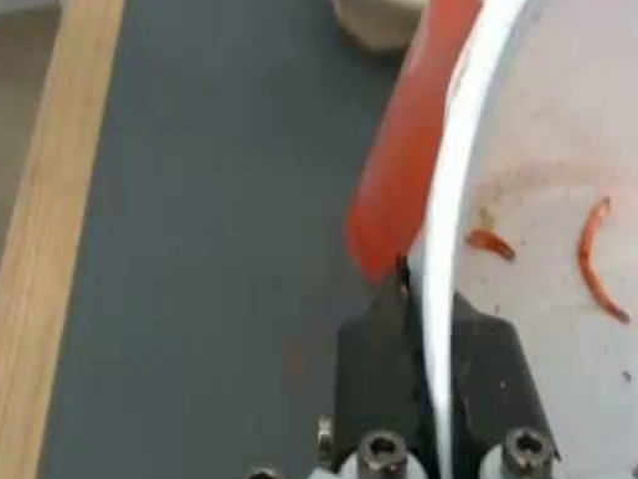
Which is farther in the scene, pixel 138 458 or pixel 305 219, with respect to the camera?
pixel 305 219

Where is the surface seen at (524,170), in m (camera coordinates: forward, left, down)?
(0.194, -0.067, -0.017)

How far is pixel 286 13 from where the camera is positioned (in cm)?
54.5

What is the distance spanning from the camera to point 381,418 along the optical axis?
96 millimetres

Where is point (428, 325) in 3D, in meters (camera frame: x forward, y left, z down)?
(0.111, -0.021, 0.012)

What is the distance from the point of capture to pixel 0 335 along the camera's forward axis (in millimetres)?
315

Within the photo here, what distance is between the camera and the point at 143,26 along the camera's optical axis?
46.9 centimetres

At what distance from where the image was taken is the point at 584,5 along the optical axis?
0.17 m

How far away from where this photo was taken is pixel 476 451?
9.2 cm

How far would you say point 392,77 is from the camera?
551 mm

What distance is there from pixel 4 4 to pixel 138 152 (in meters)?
1.15

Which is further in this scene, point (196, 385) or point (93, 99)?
point (93, 99)

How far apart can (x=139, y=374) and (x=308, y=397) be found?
96 mm

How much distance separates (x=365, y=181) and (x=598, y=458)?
0.751ft

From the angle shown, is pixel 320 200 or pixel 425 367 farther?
pixel 320 200

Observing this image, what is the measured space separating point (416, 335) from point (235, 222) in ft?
0.98

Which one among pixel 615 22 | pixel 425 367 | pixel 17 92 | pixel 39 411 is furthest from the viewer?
pixel 17 92

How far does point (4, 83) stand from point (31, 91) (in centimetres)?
5.0

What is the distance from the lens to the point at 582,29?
7.00 inches

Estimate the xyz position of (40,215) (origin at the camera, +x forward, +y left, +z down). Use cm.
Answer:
(35.7, 15.8, -0.9)

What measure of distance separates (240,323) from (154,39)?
194 mm

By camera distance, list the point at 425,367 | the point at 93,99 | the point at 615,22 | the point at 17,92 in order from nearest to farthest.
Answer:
the point at 425,367, the point at 615,22, the point at 93,99, the point at 17,92

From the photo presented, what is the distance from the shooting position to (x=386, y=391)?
101 millimetres
